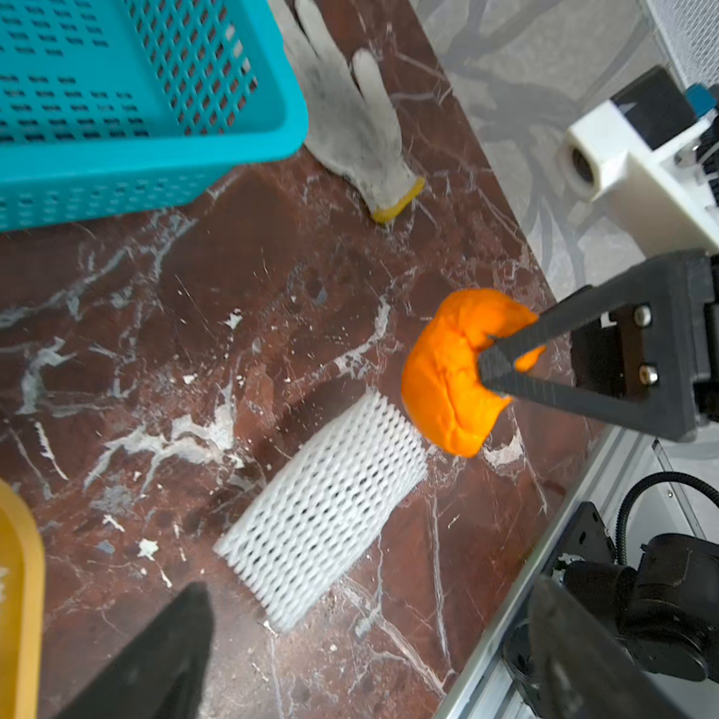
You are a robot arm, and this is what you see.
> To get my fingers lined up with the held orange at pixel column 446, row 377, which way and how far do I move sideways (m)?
That's 0.035m right.
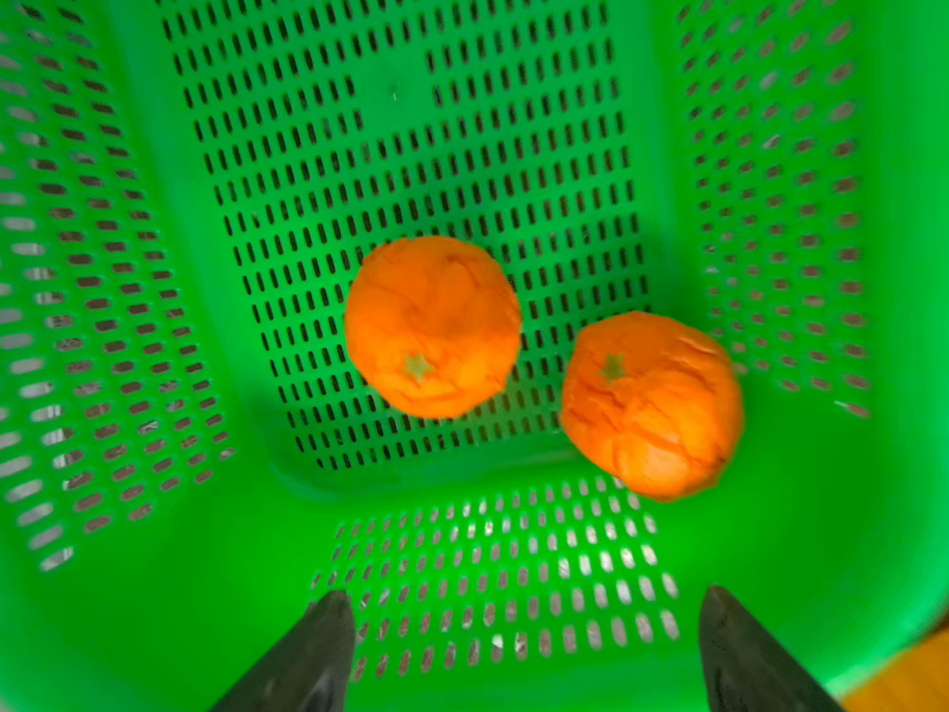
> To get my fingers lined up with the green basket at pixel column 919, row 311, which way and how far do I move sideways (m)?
That's 0.083m right.
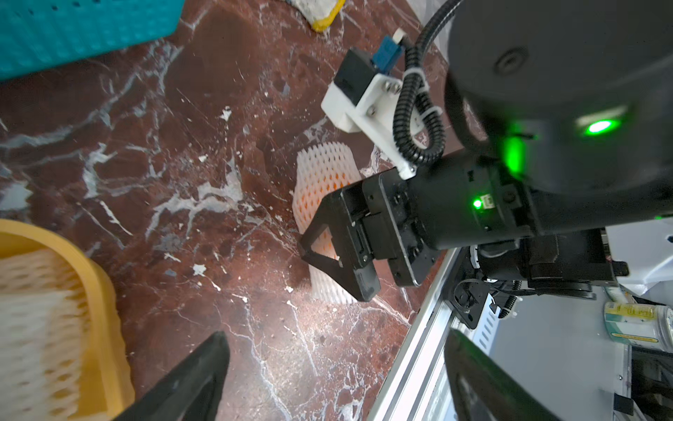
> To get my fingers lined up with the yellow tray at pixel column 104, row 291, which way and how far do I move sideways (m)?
That's 0.128m left.
